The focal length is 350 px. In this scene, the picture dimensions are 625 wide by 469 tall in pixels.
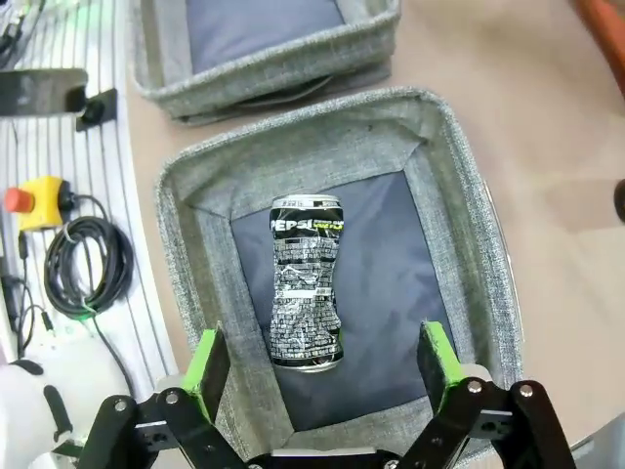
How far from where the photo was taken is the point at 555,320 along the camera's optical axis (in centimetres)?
29.5

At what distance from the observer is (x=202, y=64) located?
31.4 cm

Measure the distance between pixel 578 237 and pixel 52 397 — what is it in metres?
0.59

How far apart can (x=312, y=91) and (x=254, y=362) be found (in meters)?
0.25

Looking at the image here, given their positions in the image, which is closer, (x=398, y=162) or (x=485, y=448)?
(x=485, y=448)

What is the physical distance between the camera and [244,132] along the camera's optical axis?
0.23m

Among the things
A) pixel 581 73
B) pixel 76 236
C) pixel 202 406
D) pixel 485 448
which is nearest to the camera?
pixel 202 406

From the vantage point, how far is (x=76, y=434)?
0.32 metres

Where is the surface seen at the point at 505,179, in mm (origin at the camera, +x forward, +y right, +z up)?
(304, 186, 60)

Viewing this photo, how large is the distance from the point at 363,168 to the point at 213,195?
131mm

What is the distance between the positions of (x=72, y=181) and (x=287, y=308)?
442 mm

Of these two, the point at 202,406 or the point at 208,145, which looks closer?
the point at 202,406

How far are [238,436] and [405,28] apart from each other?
0.40 meters

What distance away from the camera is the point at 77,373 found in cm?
35.4

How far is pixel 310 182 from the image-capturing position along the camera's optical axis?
0.30 m

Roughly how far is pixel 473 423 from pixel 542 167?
0.32m

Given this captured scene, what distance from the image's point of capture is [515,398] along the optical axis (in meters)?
0.08

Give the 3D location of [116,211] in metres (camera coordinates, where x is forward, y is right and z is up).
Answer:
(0.461, -0.286, 0.044)

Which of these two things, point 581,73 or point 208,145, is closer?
point 208,145

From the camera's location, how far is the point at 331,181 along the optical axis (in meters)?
0.30

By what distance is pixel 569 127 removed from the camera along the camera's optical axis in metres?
0.30

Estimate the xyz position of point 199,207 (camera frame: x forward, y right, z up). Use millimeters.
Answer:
(294, -98, 29)

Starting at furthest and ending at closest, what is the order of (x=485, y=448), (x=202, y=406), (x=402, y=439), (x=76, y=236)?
(x=76, y=236) → (x=402, y=439) → (x=485, y=448) → (x=202, y=406)
